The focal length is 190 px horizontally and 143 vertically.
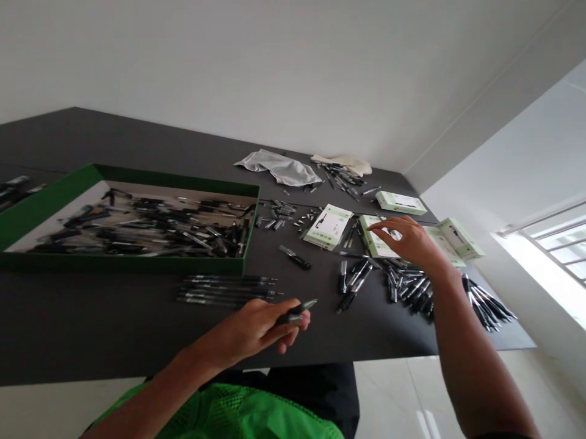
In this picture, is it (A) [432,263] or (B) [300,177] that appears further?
(B) [300,177]

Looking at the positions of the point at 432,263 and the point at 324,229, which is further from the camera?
the point at 324,229

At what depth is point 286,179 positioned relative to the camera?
1.887 ft

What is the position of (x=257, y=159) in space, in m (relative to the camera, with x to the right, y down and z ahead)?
(-0.114, -0.263, 0.647)

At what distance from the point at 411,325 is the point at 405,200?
0.452 metres

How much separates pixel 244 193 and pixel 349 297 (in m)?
0.344

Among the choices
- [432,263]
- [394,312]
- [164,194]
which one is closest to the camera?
[432,263]

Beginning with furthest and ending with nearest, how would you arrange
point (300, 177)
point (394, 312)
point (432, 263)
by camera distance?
1. point (300, 177)
2. point (394, 312)
3. point (432, 263)

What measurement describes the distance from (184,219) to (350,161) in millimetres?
633

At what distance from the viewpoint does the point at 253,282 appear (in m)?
0.332

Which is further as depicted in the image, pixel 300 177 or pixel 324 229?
pixel 300 177

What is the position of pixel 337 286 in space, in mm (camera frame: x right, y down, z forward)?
(85, 166, 345)

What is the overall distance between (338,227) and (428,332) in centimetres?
30.9

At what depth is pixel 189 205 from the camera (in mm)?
445

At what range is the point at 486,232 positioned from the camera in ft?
4.278

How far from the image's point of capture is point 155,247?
353mm

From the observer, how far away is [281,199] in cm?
52.2

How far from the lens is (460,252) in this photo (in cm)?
42.6

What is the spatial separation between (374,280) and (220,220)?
1.189ft

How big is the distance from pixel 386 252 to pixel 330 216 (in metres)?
0.174

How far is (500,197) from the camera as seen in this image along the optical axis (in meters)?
0.910

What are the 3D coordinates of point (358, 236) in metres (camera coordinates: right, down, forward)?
(0.167, 0.059, 0.462)

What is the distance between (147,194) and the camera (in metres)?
0.452
